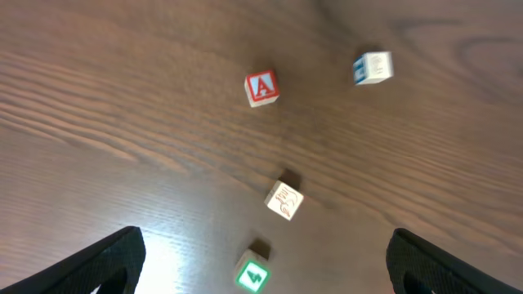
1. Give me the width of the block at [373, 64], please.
4.4 centimeters.
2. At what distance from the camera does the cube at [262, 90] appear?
28.4 centimeters.
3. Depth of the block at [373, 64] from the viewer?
30.3 centimeters.
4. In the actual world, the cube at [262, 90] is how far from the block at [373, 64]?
13.2 centimeters.
